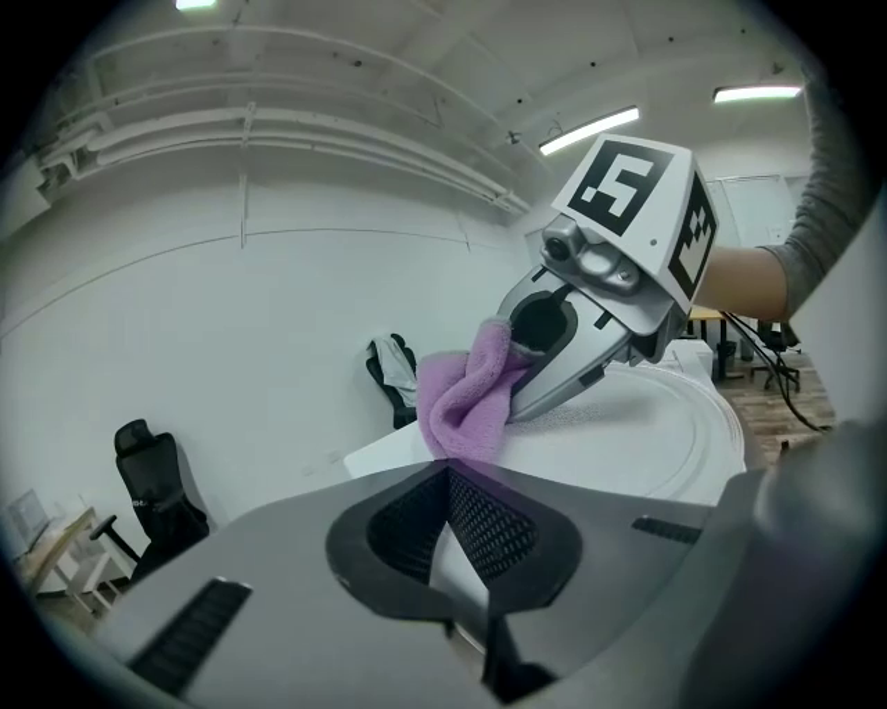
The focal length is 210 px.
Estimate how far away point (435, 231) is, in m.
2.23
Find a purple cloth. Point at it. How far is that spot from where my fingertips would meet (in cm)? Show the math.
Where the fingertips would meet: pixel (458, 454), depth ≈ 11.0 cm
Purple cloth: pixel (463, 392), depth ≈ 13.2 cm
Forward = object depth − fingertip depth = 13.2 − 11.0 = 2.2 cm
Right of the fingertips ≈ 0.5 cm
Down from the fingertips ≈ -3.1 cm
Straight-line distance = √(forward² + right² + down²) = √(2.2² + 0.5² + (-3.1)²) = 3.8 cm
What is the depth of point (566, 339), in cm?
11.9
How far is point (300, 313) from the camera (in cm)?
134.1
